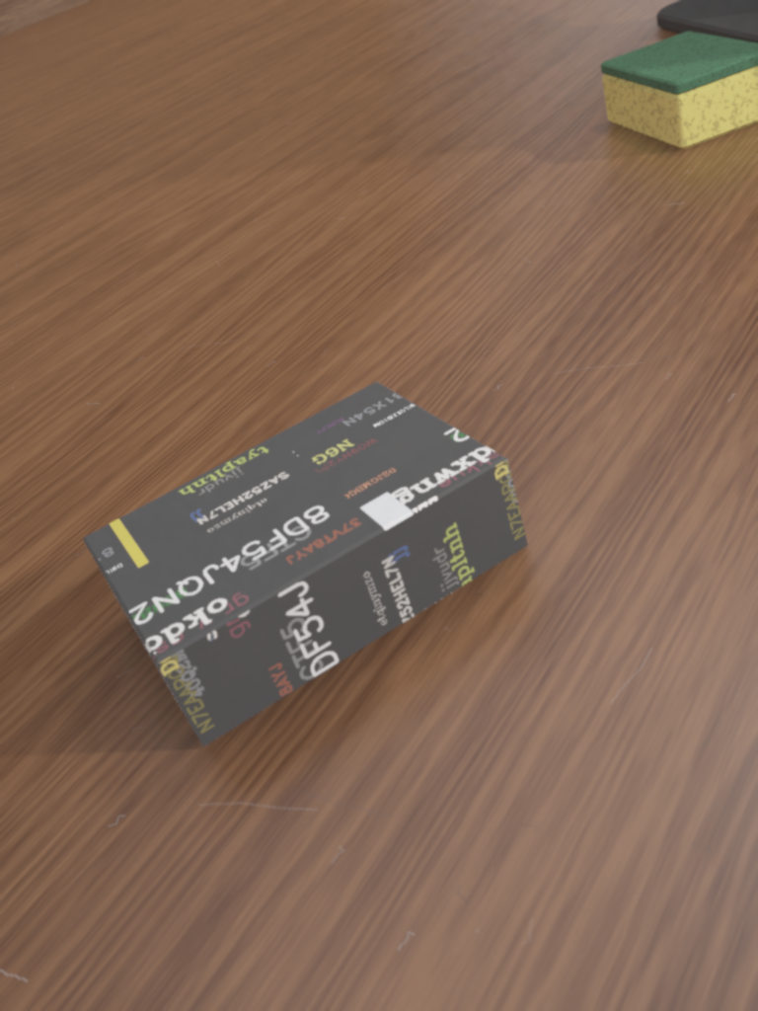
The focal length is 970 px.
nearer item, pixel column 529, row 501 vs pixel column 359, row 151 - pixel column 529, row 501
depth order the box at pixel column 306, row 551 vs the sponge at pixel column 684, row 88 - farther - the sponge
range the sponge at pixel column 684, row 88 to the box at pixel column 306, row 551 - 356 mm
depth at pixel column 358, row 471 - 269 mm
3D distance between pixel column 529, row 501 and pixel column 533, row 297 - 141 mm
Distance (pixel column 321, row 153, pixel column 668, row 40) - 247 mm
